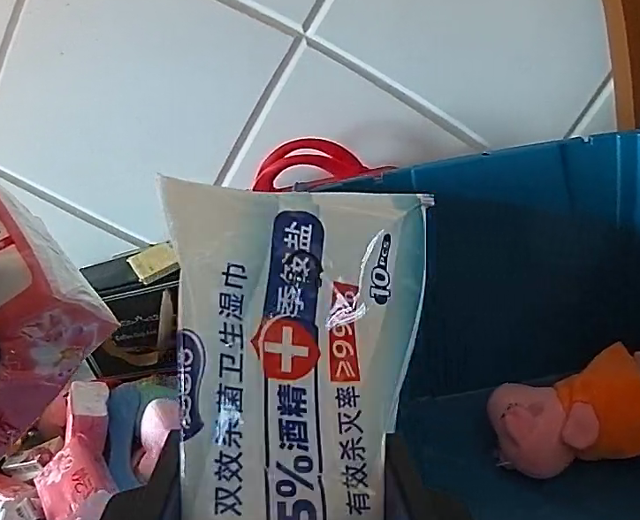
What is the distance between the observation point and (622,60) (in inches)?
21.36

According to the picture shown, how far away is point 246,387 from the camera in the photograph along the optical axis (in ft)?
0.36

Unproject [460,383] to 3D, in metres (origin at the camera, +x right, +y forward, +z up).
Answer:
(0.159, 0.582, -0.135)

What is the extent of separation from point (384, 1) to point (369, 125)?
0.17 meters

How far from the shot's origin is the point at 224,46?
67.2cm

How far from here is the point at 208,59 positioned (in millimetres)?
680

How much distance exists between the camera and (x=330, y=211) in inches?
5.07

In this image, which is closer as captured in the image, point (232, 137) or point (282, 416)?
point (282, 416)

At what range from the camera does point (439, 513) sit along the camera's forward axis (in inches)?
3.53

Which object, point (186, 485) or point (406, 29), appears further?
point (406, 29)

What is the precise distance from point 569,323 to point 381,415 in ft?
1.60

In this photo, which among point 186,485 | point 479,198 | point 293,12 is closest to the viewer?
point 186,485

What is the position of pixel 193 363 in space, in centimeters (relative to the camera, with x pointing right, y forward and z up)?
(-2.6, 10.8, -2.1)

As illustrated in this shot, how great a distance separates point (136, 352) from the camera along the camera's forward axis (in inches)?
27.79

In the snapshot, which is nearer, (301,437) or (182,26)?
(301,437)

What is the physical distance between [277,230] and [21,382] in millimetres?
143

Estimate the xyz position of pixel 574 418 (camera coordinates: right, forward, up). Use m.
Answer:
(0.240, 0.450, -0.142)

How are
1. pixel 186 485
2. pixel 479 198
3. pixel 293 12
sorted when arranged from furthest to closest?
pixel 293 12 > pixel 479 198 > pixel 186 485

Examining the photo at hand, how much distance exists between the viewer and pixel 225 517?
9.7 cm

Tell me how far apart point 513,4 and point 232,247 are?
0.62m

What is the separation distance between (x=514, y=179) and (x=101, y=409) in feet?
1.64

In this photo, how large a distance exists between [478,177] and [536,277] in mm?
121

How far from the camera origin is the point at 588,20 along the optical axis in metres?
0.55
